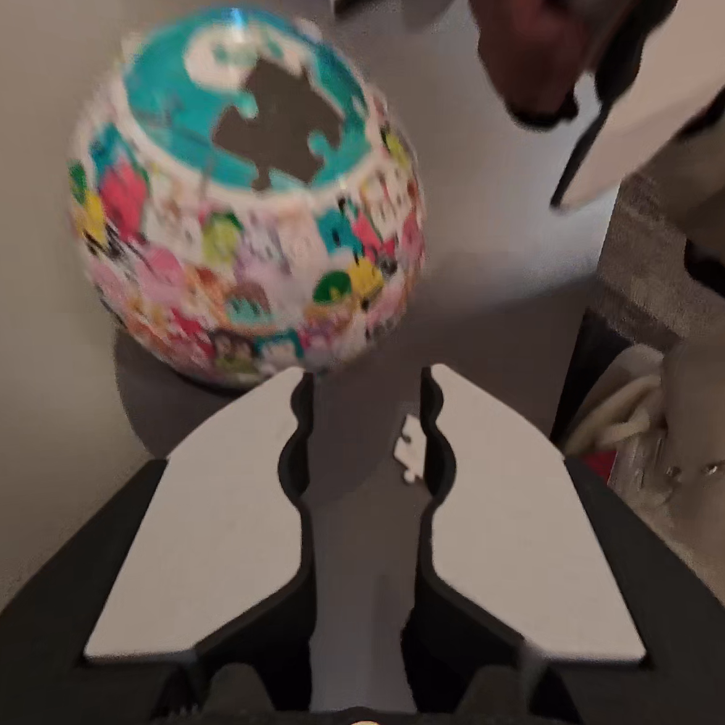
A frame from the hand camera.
- Estimate the distance from the camera to the puzzle ball at x=248, y=227. (in inches) Roughly is fine. Number only.
= 5
- Could you check if point x=219, y=330 is closer to the camera than 5 inches? (yes/no)
= no
- What is the depth value of point x=78, y=105? (in inches) Roughly is fine. Number only.
= 11
- What is the direct line distance between point x=393, y=359 and the puzzle ball at x=248, y=227? (in inches) Roughly is fine. Number only.
= 6
- In this picture, how far from the camera is point x=393, y=359? (in inches) Roughly is fine. Number only.
= 11
